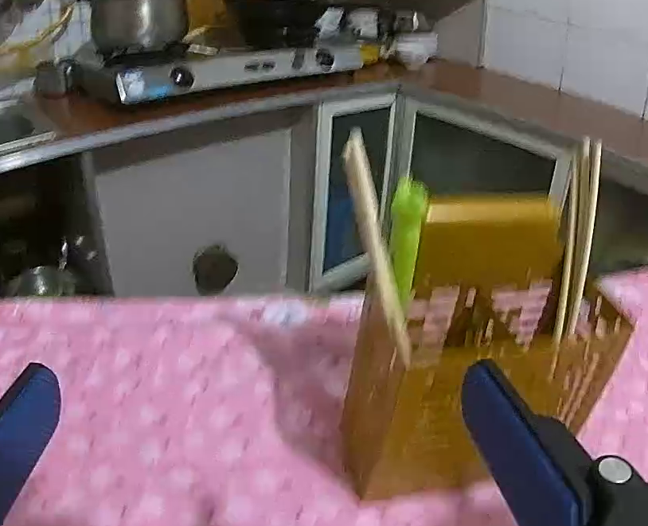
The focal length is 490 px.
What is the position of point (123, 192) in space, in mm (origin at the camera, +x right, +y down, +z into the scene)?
(-428, -151, 987)

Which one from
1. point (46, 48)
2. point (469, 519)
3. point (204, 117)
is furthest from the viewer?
point (46, 48)

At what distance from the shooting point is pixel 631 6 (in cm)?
120.4

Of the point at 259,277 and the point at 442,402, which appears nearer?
the point at 442,402

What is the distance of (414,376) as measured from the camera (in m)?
0.221

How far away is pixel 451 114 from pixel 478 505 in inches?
45.31

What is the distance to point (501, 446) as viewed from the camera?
9.6cm

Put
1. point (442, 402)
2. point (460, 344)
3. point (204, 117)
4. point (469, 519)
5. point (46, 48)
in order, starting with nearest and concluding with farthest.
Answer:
point (442, 402), point (469, 519), point (460, 344), point (204, 117), point (46, 48)

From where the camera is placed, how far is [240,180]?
1208 mm

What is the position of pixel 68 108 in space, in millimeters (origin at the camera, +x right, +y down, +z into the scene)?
(-588, -357, 990)

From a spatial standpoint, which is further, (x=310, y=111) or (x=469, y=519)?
(x=310, y=111)

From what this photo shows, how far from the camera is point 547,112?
3.872ft

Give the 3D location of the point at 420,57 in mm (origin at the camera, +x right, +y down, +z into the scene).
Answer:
(357, -713, 1608)

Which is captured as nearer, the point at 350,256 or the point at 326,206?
the point at 326,206

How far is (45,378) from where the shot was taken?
9.5 centimetres

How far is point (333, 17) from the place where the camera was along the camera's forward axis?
162.5 centimetres

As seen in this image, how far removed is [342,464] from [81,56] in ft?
4.121

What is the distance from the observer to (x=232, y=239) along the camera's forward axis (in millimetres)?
1286

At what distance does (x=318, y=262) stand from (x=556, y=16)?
3.912ft

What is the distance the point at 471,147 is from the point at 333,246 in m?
0.508

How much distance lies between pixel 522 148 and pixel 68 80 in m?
1.181

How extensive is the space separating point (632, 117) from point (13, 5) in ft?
6.095

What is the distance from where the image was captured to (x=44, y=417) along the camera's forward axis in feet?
0.307
